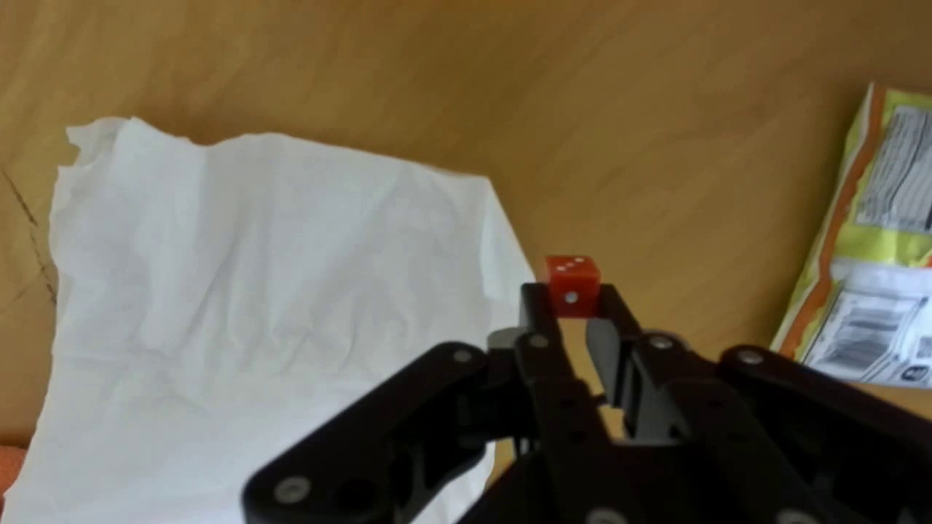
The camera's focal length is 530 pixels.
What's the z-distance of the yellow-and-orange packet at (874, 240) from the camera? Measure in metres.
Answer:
0.210 metres
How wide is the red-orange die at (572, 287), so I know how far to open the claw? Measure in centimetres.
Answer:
1.5 centimetres
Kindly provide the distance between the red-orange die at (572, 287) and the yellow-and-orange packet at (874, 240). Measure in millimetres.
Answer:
139 millimetres
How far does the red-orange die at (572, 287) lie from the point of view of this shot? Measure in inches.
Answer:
6.2 inches
